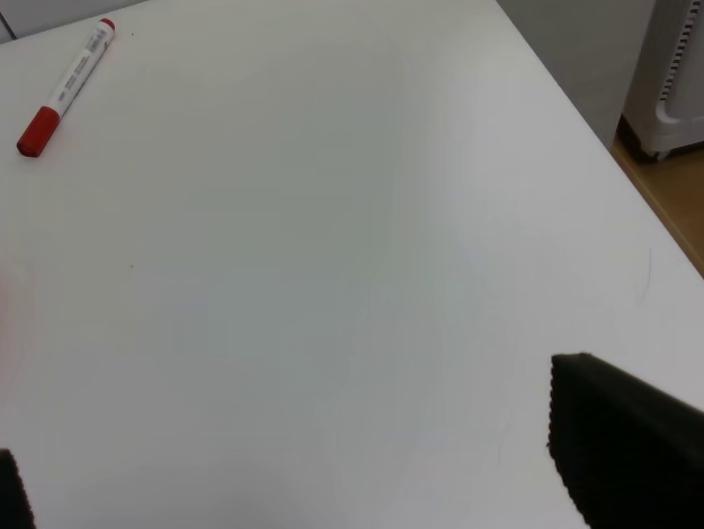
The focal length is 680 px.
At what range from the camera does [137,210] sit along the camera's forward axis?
0.447 metres

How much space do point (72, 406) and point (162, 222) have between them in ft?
0.430

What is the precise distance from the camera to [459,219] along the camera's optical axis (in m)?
0.403

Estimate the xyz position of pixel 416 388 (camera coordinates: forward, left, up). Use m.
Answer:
(0.336, -0.032, -0.061)

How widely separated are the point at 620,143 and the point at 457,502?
115.8 cm

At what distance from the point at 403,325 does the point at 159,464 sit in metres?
0.140

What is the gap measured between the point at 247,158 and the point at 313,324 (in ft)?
0.496

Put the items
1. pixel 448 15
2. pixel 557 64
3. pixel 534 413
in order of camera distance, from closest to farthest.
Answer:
pixel 534 413, pixel 448 15, pixel 557 64

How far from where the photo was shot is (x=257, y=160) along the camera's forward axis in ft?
1.515

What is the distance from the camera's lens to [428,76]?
0.496 meters

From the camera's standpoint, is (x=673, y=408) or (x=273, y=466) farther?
(x=273, y=466)

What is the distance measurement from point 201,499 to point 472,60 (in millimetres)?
355

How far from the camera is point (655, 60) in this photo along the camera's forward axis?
1.124 metres

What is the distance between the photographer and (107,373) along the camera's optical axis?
36.7 cm

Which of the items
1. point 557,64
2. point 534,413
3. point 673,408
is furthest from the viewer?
point 557,64

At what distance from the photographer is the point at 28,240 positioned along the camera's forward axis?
44.3cm

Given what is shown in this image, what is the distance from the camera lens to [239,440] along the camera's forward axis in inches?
13.03

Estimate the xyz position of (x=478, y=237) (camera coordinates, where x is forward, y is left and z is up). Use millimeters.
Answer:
(392, -73, 16)

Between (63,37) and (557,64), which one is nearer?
(63,37)

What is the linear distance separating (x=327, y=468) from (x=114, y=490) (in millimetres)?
102

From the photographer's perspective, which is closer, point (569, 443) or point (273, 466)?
point (569, 443)

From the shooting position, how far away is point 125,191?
1.512ft

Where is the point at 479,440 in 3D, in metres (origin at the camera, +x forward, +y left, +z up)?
(0.315, -0.059, -0.081)
